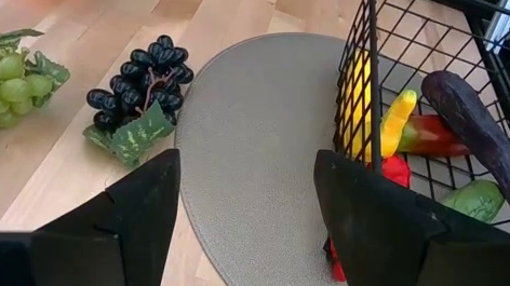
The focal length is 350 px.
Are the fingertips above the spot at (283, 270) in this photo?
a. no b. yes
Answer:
b
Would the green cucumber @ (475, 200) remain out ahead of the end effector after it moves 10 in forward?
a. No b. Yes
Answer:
a
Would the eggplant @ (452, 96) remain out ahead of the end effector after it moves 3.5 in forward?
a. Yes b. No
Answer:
a
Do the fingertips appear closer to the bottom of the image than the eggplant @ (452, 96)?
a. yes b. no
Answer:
a
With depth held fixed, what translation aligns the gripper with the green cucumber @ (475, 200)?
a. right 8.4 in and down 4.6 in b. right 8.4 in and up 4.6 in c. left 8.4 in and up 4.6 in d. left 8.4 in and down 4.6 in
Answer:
a
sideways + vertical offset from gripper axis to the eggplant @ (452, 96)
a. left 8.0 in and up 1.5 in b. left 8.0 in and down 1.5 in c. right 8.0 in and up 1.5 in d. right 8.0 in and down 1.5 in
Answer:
d
